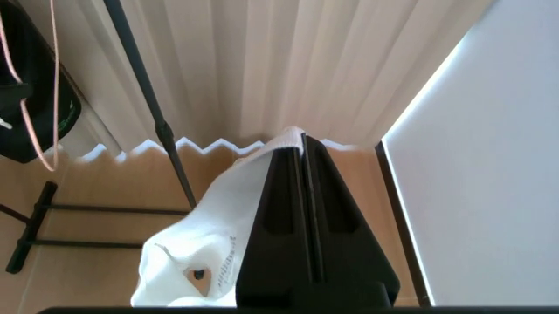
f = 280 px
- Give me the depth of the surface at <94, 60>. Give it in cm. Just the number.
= 102.6
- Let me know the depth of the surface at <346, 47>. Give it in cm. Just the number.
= 104.7
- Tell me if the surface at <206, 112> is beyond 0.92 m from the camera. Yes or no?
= Yes.
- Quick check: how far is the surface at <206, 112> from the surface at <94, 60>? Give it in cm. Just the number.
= 47.3
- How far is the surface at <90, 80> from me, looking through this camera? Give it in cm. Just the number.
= 108.9
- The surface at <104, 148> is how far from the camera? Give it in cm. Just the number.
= 150.0
